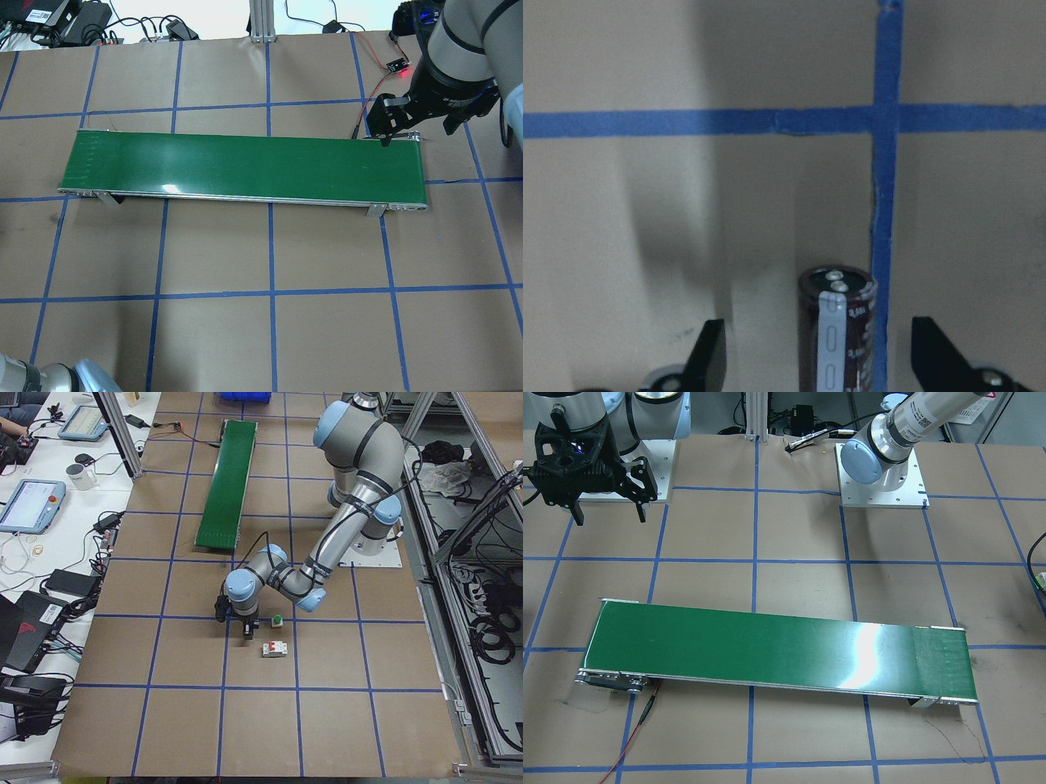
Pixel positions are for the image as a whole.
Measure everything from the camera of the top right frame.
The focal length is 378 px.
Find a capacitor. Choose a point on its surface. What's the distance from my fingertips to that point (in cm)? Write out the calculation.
Where the fingertips would meet: pixel (815, 332), depth ≈ 16.0 cm
Capacitor: pixel (837, 328), depth ≈ 14.2 cm
Ahead = object depth - fingertip depth = 14.2 - 16.0 = -1.8 cm
Right of the fingertips ≈ 0.7 cm
Down from the fingertips ≈ -0.9 cm
Straight-line distance = sqrt(ahead^2 + right^2 + down^2) = sqrt((-1.8)^2 + 0.7^2 + (-0.9)^2) = 2.1 cm
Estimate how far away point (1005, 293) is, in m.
0.168
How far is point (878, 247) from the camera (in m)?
0.162
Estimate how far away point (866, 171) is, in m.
0.154
